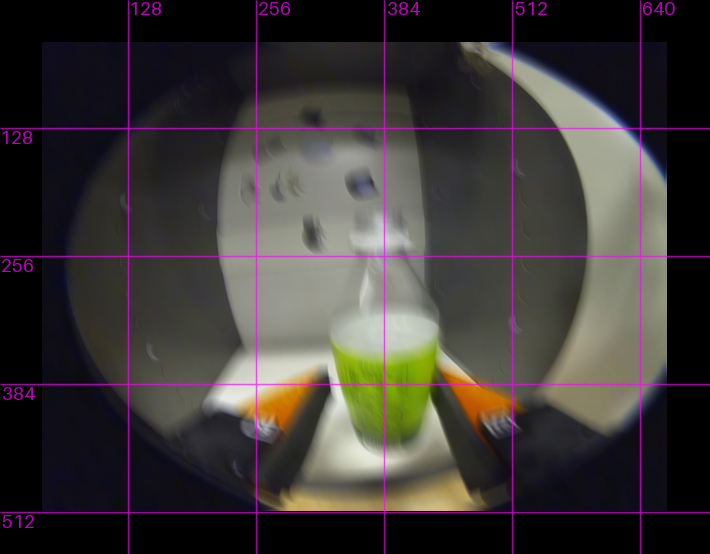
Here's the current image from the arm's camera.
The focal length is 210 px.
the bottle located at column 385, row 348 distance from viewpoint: 0.089 m
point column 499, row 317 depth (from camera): 0.166 m
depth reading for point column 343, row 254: 0.317 m
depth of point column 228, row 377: 0.234 m
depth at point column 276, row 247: 0.307 m
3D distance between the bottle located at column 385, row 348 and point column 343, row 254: 0.242 m
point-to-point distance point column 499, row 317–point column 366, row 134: 0.375 m
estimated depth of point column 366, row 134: 0.286 m
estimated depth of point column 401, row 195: 0.314 m
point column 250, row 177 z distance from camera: 0.285 m
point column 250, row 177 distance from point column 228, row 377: 0.362 m
